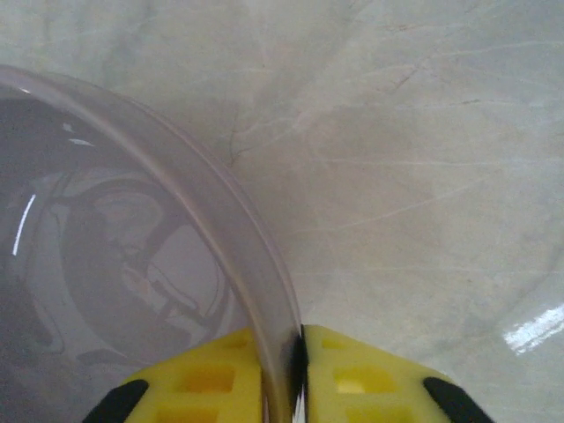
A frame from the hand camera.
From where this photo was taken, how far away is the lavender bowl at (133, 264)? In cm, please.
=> 14.4 cm
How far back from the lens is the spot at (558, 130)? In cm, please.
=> 10.4 cm
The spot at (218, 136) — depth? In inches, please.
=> 5.1 in
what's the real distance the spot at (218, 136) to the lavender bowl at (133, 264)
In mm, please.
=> 65 mm
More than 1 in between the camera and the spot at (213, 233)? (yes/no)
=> yes
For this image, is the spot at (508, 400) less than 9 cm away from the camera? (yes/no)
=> no
